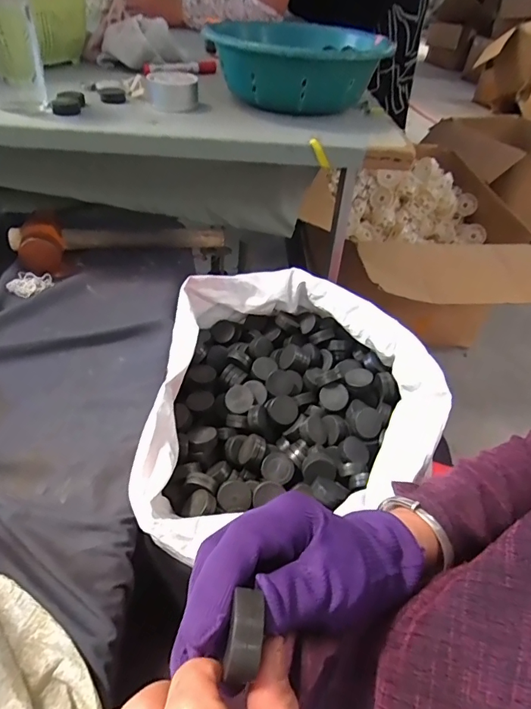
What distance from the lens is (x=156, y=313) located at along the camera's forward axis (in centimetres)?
55.4

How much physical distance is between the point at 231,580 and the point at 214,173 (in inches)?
23.46

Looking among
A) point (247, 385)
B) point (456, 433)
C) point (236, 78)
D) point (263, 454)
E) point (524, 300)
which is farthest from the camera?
point (456, 433)

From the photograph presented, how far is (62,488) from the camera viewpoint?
38.3 centimetres

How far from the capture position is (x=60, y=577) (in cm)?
33.0

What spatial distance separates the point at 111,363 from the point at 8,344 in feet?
0.40

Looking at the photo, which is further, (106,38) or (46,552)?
(106,38)

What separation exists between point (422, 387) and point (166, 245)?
43.3cm

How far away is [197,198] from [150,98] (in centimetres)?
15.0

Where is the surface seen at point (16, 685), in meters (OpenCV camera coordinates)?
(-0.155, 0.206, 0.270)

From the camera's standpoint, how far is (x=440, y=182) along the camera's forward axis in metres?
1.28

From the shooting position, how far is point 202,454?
1.501 ft

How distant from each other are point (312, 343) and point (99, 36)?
685 mm

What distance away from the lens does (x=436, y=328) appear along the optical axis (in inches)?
49.00

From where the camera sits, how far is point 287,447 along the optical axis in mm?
485

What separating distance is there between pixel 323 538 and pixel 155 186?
2.018ft

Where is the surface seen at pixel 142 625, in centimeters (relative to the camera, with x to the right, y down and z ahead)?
(-11.5, 25.3, 40.5)

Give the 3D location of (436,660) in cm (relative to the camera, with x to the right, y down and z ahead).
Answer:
(8.3, 14.9, 21.1)

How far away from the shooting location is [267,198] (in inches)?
27.24

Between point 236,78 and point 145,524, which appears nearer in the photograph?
point 145,524

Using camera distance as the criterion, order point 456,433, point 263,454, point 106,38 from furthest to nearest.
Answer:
point 456,433 > point 106,38 > point 263,454

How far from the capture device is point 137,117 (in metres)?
0.55

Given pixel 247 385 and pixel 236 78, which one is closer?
pixel 247 385
